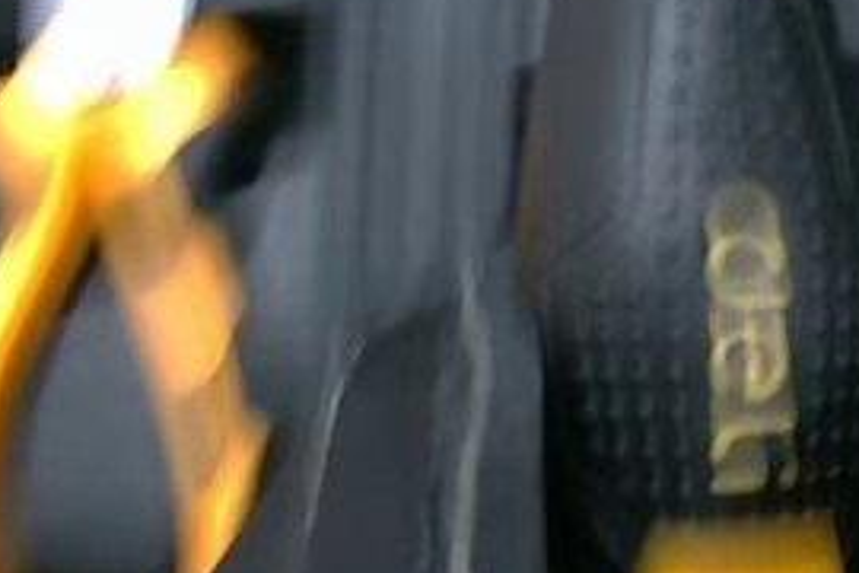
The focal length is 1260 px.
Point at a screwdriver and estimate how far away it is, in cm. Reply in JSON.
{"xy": [701, 275], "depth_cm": 7.7}
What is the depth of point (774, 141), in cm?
8.0
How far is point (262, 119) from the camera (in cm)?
15.3
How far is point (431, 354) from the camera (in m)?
0.08
